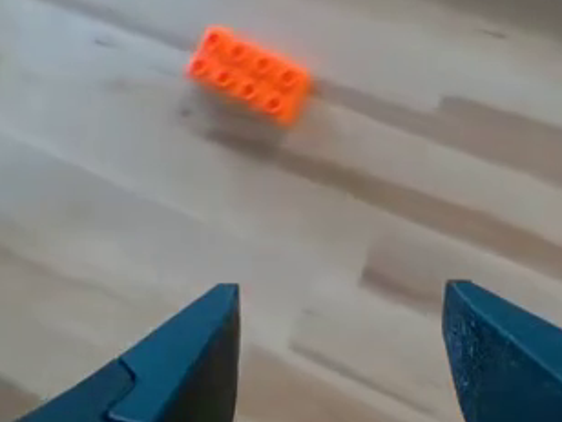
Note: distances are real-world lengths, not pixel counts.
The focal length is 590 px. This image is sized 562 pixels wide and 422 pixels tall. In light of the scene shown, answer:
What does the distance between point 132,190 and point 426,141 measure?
0.561ft

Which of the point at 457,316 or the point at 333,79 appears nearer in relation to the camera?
the point at 457,316

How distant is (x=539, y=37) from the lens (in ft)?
1.015

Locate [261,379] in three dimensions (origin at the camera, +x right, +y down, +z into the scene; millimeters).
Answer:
(-10, 92, 325)

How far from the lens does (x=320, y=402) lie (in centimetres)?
31.7

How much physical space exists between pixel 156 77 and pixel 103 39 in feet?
0.145

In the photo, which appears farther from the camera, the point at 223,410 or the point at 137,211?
the point at 137,211

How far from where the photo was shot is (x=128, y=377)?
0.070 metres

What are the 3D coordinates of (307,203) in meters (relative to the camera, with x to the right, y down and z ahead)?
(0.015, -0.004, 0.328)

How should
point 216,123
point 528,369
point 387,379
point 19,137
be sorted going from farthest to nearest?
point 19,137 > point 216,123 > point 387,379 > point 528,369

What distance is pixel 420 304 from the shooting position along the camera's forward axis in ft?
1.020

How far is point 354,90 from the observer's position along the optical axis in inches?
12.89

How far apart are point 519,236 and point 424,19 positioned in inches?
5.05

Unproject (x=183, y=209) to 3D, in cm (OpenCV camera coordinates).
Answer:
(-5.6, -0.1, 34.2)

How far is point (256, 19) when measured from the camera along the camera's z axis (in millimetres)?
343

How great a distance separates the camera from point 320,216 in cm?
32.6

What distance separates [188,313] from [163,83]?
0.926ft

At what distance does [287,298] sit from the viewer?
0.326 metres

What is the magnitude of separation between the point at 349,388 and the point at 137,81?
0.705 ft

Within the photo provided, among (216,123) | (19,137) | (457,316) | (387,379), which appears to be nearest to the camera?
(457,316)

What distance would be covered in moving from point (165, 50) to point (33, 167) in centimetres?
10.8

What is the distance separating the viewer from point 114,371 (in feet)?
0.233

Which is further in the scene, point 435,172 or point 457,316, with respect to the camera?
point 435,172
